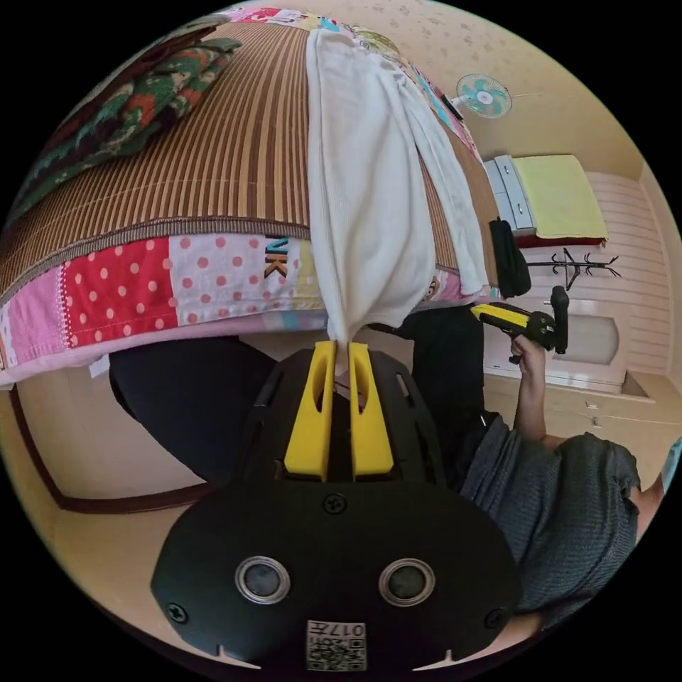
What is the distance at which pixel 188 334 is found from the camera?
0.607 feet

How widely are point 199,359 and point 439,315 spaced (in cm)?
67.2

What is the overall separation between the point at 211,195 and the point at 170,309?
5.13 inches

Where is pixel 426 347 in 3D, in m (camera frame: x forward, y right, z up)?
(0.666, 0.288, 0.008)

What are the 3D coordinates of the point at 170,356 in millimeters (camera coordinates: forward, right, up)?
(171, -191, -8)

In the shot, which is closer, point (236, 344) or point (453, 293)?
point (236, 344)

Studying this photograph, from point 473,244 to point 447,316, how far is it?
26.2 cm

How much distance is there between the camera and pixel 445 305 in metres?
0.57

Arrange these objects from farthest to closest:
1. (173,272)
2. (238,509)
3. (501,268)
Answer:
1. (501,268)
2. (173,272)
3. (238,509)

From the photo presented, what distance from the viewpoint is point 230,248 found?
0.18m

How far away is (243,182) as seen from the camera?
0.535ft

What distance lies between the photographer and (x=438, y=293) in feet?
1.49

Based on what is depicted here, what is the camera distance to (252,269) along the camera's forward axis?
0.20 m

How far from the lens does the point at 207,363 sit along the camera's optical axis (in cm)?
19.6

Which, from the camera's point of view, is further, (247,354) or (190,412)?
(247,354)

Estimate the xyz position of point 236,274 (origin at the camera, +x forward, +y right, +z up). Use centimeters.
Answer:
(19.7, -12.0, 8.4)

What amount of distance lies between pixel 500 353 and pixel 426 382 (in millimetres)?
2467

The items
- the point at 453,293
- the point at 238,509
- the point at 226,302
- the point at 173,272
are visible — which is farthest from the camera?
the point at 453,293

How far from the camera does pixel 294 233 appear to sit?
0.21 m

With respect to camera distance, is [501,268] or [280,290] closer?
[280,290]

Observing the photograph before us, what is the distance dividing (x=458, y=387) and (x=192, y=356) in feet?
2.29

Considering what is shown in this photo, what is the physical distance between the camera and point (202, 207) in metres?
0.14

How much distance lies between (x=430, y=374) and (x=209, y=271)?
66.3cm
